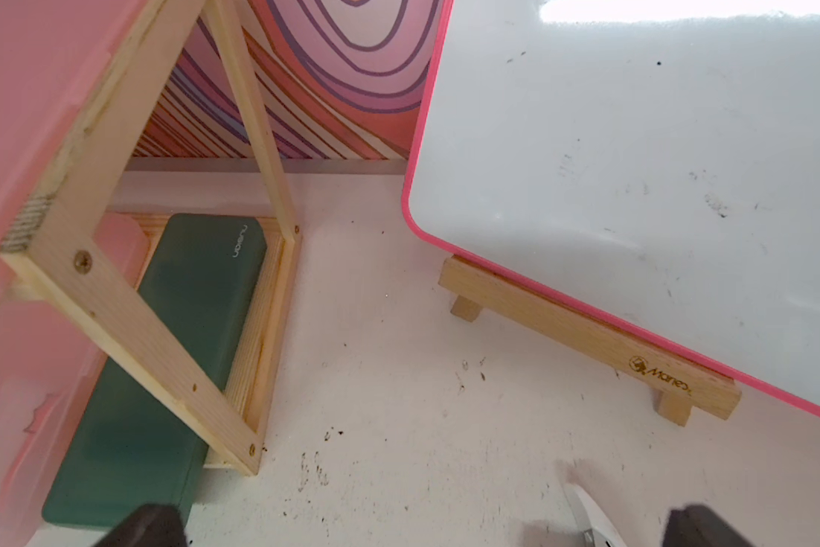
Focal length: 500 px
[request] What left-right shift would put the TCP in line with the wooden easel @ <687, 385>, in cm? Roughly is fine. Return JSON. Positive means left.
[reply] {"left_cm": -15}
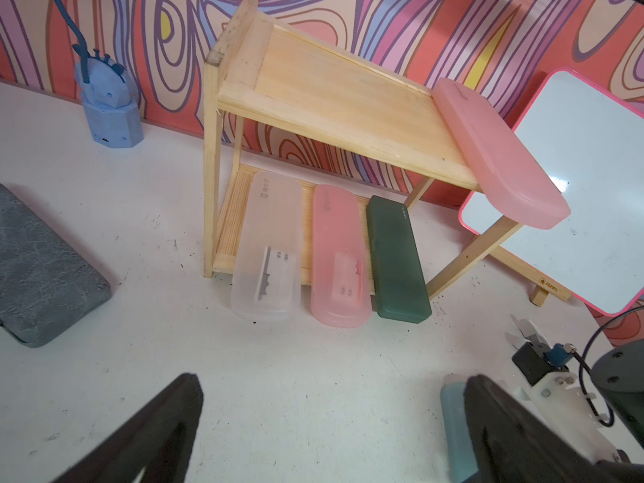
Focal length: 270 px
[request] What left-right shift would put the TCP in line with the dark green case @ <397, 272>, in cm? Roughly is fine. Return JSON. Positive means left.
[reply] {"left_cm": -8}
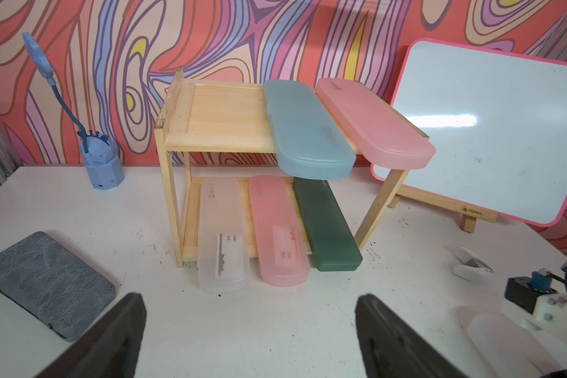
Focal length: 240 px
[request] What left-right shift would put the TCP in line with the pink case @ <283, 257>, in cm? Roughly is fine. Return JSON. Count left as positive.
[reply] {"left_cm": -5}
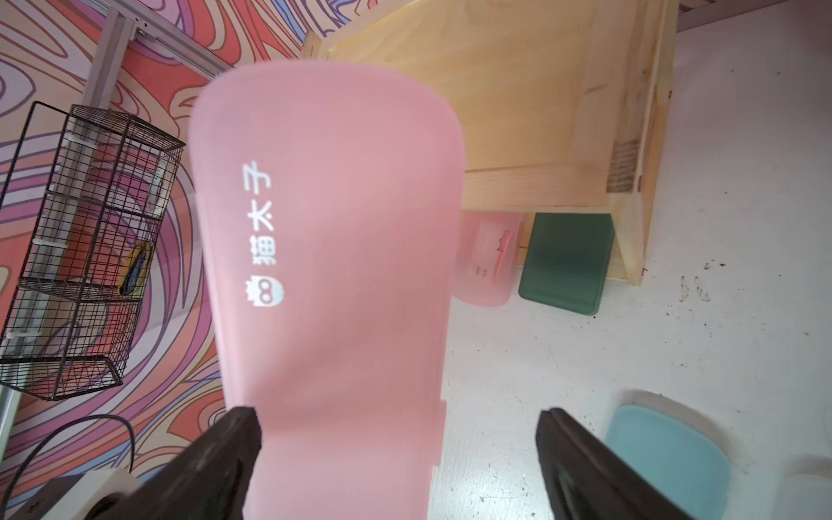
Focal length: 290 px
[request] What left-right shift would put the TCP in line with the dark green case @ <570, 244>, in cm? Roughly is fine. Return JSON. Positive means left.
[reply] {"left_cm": -16}
